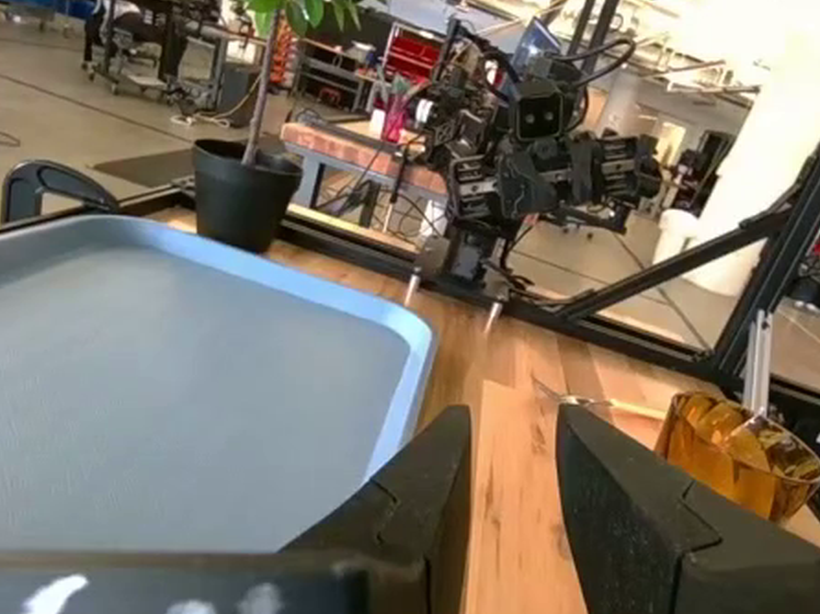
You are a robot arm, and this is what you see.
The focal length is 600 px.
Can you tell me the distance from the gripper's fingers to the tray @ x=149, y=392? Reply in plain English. The straight-line distance between the gripper tips and the tray @ x=149, y=392 is 34.8 centimetres.
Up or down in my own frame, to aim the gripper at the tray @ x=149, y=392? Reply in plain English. To aim directly at the tray @ x=149, y=392, the end effector must shift, in its own frame, down.
